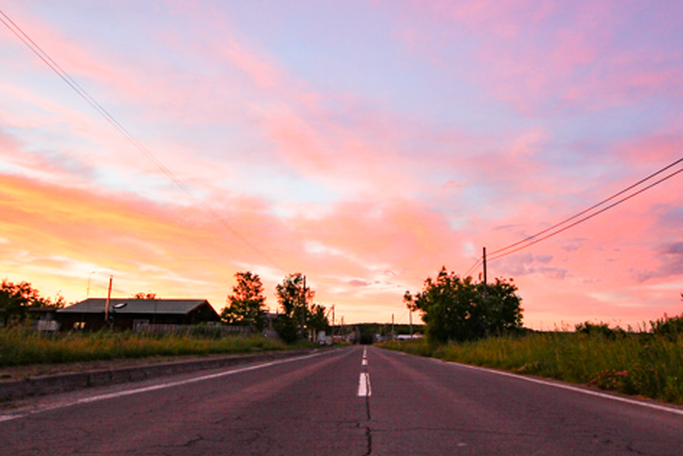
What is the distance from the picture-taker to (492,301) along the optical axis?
41131 mm

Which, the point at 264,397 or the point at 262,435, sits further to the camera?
the point at 264,397

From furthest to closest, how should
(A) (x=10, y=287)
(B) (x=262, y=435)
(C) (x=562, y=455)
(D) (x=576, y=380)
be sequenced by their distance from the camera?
(A) (x=10, y=287) → (D) (x=576, y=380) → (B) (x=262, y=435) → (C) (x=562, y=455)

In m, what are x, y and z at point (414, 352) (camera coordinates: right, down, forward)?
(7.16, 11.99, 54.61)

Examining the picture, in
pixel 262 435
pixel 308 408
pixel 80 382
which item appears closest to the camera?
pixel 262 435

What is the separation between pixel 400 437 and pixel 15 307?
66225 mm

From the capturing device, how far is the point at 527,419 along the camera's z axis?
6279 millimetres

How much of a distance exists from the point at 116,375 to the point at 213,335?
1338 inches

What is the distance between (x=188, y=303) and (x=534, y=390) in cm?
6298

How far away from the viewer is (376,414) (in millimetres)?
6752

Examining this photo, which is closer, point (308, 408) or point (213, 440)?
point (213, 440)

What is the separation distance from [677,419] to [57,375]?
8.86m

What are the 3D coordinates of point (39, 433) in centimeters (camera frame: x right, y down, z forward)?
(-264, 181, 518)

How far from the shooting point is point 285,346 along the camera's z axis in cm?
5592

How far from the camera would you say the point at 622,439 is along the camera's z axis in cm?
503

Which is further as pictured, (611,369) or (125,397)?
(611,369)

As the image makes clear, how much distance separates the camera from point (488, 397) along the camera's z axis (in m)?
8.57

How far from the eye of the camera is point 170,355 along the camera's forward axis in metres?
20.1

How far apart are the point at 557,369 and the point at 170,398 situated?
9.62 meters

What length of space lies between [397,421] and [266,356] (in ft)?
79.9

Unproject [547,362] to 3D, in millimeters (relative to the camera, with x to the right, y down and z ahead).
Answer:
(5469, 3555, 14798)

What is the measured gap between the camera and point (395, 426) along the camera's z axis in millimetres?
5884

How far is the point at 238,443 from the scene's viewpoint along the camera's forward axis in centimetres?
494
